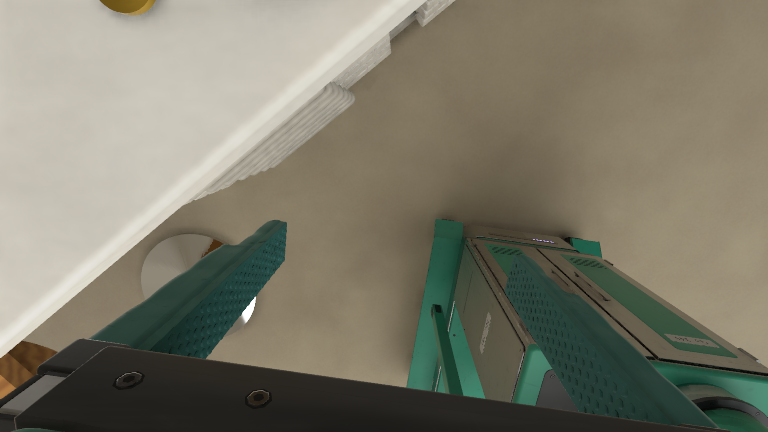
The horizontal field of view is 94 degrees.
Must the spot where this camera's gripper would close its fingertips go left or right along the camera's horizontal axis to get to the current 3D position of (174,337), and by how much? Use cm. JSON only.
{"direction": "left", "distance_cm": 6.6}

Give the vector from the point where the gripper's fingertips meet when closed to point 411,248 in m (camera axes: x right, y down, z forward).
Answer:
(0.092, 0.095, 1.101)

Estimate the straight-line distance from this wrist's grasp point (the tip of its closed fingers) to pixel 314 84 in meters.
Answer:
0.215

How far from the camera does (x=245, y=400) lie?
0.214 ft

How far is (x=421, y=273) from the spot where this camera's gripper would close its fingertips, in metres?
1.149

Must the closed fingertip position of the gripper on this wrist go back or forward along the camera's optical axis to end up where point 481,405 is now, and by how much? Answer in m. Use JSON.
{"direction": "back", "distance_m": 0.135}

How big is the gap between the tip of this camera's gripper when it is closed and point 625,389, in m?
0.124

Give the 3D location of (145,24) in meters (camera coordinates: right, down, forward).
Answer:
(-0.211, -0.169, 0.318)

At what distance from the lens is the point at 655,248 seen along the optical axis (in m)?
1.273

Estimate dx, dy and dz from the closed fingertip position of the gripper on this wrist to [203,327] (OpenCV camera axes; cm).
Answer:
(-6.7, 1.3, -8.9)

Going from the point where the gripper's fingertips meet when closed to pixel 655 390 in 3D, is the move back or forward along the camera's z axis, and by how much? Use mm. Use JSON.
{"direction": "back", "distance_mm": 106}

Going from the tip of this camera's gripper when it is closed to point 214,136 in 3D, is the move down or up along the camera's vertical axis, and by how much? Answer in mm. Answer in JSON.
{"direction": "up", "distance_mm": 99}

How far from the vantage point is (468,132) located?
1.192m

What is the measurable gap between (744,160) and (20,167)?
1761mm

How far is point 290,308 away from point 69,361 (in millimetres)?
1382

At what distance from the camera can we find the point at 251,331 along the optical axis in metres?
1.425

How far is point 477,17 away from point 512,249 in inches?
28.12

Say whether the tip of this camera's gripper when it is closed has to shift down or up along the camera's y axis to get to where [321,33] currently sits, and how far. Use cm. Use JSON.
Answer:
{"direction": "up", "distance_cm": 18.3}

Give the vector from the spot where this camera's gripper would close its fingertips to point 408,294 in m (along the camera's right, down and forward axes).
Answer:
(0.085, 0.273, 1.150)

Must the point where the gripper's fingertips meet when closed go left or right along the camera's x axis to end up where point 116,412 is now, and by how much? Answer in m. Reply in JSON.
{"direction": "left", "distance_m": 0.052}
